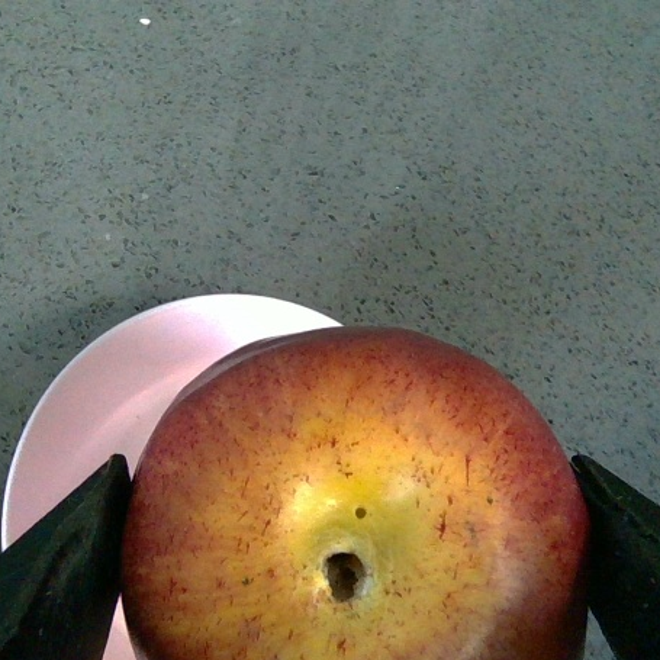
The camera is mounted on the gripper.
The left/right gap between the gripper fingers and the plate at [103, 405] measures 6.1 cm to the left.
The approach-axis offset between the TCP and the plate at [103, 405] is 5.9 cm.
Distance from the claw tips to the apple is estimated at 2.8 cm.
